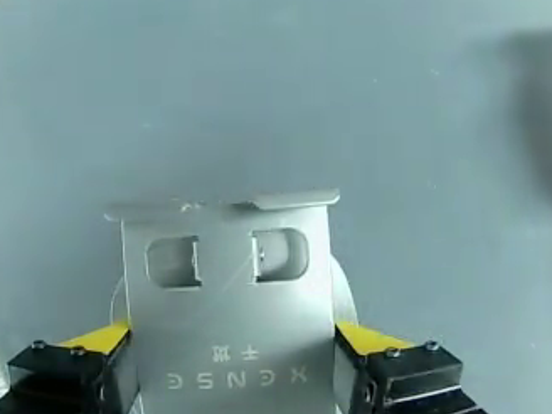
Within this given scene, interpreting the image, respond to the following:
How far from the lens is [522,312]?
0.238 meters

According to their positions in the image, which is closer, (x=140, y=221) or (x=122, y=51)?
(x=140, y=221)

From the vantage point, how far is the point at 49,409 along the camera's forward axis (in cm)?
5.9

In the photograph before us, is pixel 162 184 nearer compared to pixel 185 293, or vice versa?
pixel 185 293

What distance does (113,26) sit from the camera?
250 mm

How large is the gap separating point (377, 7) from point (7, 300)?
1.311ft

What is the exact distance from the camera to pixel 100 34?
0.249 metres

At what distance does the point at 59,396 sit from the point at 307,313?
0.241 feet

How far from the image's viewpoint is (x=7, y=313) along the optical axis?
0.227 meters

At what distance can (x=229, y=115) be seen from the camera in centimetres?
24.5

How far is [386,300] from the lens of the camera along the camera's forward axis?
0.237 meters

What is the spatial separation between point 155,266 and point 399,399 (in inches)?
3.09

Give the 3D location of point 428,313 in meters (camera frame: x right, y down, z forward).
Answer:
(0.114, 0.078, 0.237)

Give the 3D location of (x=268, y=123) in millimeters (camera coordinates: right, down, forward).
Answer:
(-5, -58, 245)

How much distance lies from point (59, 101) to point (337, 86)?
22.3 centimetres

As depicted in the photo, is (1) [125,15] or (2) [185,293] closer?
(2) [185,293]

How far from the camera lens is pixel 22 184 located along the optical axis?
23.7cm
